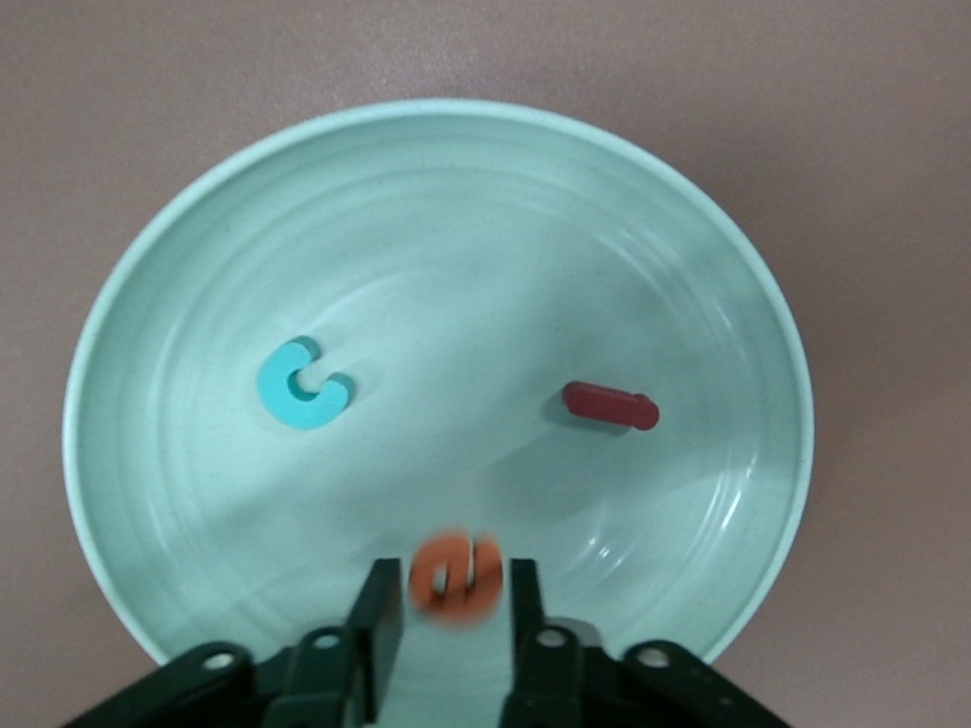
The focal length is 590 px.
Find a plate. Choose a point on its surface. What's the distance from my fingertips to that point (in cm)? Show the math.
Where the fingertips would meet: at (453, 592), depth: about 16.4 cm
Plate: at (477, 257), depth: about 15.9 cm
Forward = object depth - fingertip depth = 15.9 - 16.4 = -0.5 cm
Right of the fingertips: about 0.7 cm
Down from the fingertips: about -9.3 cm
Distance = sqrt(forward^2 + right^2 + down^2) = sqrt((-0.5)^2 + 0.7^2 + (-9.3)^2) = 9.3 cm
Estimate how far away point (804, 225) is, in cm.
17.0
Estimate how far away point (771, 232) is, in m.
0.169
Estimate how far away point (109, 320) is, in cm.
13.8
